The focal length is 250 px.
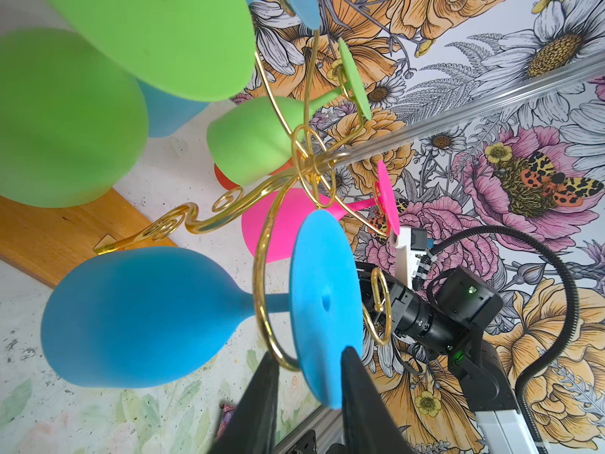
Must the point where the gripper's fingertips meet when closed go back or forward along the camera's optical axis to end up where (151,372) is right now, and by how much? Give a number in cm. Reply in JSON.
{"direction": "forward", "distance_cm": 4.1}

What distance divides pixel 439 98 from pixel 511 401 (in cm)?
68.6

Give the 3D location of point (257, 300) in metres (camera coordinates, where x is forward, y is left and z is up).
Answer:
(0.089, 0.015, -0.023)

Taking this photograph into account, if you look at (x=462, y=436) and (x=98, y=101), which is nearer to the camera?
(x=98, y=101)

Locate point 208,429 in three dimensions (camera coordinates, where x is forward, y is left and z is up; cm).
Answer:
(42.4, 14.8, -30.3)

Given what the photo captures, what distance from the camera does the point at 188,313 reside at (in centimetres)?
13.4

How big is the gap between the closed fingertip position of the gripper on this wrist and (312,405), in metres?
0.688

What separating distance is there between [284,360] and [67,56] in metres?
0.151

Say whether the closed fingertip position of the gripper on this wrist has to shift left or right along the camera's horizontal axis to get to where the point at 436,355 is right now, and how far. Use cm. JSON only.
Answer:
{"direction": "right", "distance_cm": 20.6}

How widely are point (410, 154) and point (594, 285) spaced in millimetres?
548

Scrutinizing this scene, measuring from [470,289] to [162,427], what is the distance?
1.509 ft

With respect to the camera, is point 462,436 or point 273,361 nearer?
point 273,361

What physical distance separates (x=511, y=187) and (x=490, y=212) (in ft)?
0.268

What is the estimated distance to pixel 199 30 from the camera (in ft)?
0.305

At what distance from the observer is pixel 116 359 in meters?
0.136

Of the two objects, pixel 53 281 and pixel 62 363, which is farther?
pixel 53 281

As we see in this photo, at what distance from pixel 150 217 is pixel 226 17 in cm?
37.2

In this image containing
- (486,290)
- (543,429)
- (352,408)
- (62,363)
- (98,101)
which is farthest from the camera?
(543,429)

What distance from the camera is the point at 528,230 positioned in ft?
2.109

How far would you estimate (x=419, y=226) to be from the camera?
0.790 m

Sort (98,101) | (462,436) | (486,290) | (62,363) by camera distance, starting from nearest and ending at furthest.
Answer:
(98,101)
(62,363)
(486,290)
(462,436)

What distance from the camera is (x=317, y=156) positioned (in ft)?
0.579

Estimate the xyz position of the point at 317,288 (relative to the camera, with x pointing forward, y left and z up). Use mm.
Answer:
(106, -6, -24)

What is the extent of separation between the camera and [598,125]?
1.948ft

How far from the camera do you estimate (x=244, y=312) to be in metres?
0.137

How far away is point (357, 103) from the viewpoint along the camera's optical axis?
0.243 metres

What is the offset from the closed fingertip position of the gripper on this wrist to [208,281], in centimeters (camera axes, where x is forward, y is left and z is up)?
(4.8, 5.6, 2.0)
